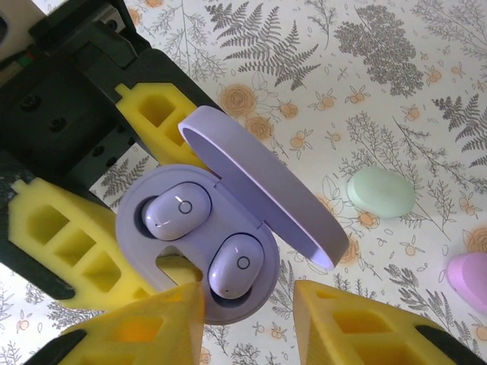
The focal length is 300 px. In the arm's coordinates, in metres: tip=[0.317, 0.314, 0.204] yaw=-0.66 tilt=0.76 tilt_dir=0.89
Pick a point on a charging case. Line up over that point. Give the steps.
Charging case: at (245, 310)
Going straight down, the gripper lands at: (249, 295)
Error right in the picture ≈ -0.001 m
Error up in the picture ≈ -0.006 m
Picture right, in the arm's axes = (cos(yaw), sin(yaw)) = (cos(-0.66), sin(-0.66)) = (0.790, -0.613)
Picture up, in the arm's axes = (-sin(yaw), cos(yaw)) = (0.613, 0.790)
Move = error right × picture right + error up × picture up = -0.001 × (0.790, -0.613) + (-0.006) × (0.613, 0.790) = (-0.004, -0.004) m
Goal = tip + move = (0.317, 0.314) + (-0.004, -0.004) = (0.313, 0.310) m
Distance to move = √((-0.004)² + (-0.004)²) = 0.006 m
Lined up to begin with (within 0.02 m)? 0.006 < 0.02, so yes
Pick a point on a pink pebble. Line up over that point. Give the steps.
Pink pebble: at (468, 280)
Going straight down, the gripper lands at: (249, 295)
Error right in the picture ≈ 0.192 m
Error up in the picture ≈ 0.001 m
Picture right, in the arm's axes = (cos(yaw), sin(yaw)) = (cos(-0.66), sin(-0.66)) = (0.790, -0.613)
Picture up, in the arm's axes = (-sin(yaw), cos(yaw)) = (0.613, 0.790)
Move = error right × picture right + error up × picture up = 0.192 × (0.790, -0.613) + 0.001 × (0.613, 0.790) = (0.152, -0.117) m
Goal = tip + move = (0.317, 0.314) + (0.152, -0.117) = (0.469, 0.197) m
Distance to move = √(0.152² + (-0.117)²) = 0.192 m
Lined up to begin with (within 0.02 m)? 0.192 ≥ 0.02, so no
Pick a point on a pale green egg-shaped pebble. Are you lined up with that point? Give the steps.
Pale green egg-shaped pebble: at (380, 192)
Going straight down, the gripper lands at: (249, 295)
Error right in the picture ≈ 0.126 m
Error up in the picture ≈ 0.079 m
Picture right, in the arm's axes = (cos(yaw), sin(yaw)) = (cos(-0.66), sin(-0.66)) = (0.790, -0.613)
Picture up, in the arm's axes = (-sin(yaw), cos(yaw)) = (0.613, 0.790)
Move = error right × picture right + error up × picture up = 0.126 × (0.790, -0.613) + 0.079 × (0.613, 0.790) = (0.148, -0.015) m
Goal = tip + move = (0.317, 0.314) + (0.148, -0.015) = (0.465, 0.299) m
Distance to move = √(0.148² + (-0.015)²) = 0.149 m
Lined up (within 0.02 m)? 0.149 ≥ 0.02, so no
